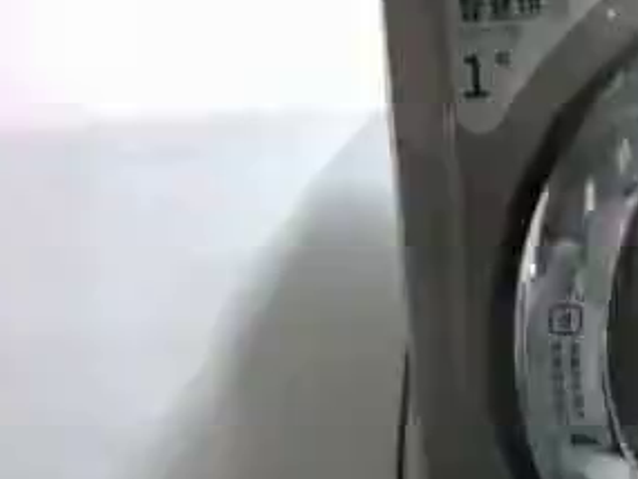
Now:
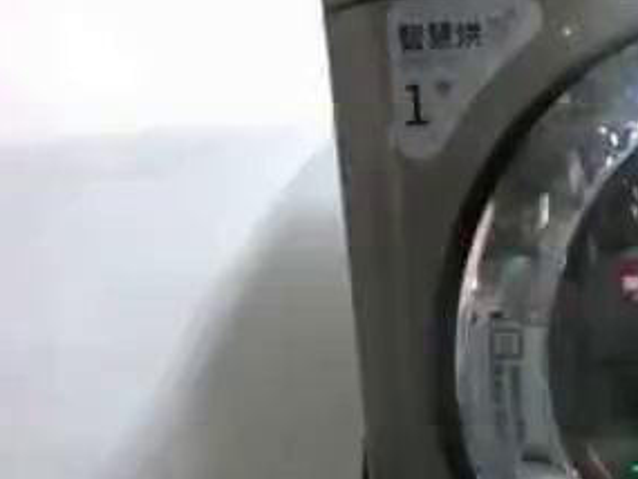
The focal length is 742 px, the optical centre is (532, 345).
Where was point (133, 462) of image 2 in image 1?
[169, 444]
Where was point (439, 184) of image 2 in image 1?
[497, 159]
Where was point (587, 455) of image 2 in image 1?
out of view
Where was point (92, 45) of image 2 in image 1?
[133, 27]
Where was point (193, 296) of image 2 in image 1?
[230, 279]
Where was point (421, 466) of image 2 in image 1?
[474, 447]
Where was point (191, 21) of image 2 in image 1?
[230, 2]
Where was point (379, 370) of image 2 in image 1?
[431, 349]
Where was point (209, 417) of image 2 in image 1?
[244, 400]
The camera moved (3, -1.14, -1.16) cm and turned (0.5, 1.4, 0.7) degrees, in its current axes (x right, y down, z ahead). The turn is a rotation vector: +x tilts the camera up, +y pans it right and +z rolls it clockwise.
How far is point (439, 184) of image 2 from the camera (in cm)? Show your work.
Same point in image 1: (497, 159)
Lens distortion: small
Corrected for the turn = (497, 159) rotated by (-0.5, -1.4, -0.7) degrees = (477, 166)
Shift in x = 477 - 439 = 38 px
Pixels from centre = 477 - 532 = -55 px
Depth = (focal length · move right - pixels from centre · move ahead) / shift = (742 · 3 - (-55) · (-1.16)) / 38 = (2226 - 63.8) / 38 = 2162.2 / 38 = 56.9 cm
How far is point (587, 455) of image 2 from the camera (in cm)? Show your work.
Same point in image 1: out of view, so can't triangulate
Depth by eye ≈ 62.0 cm
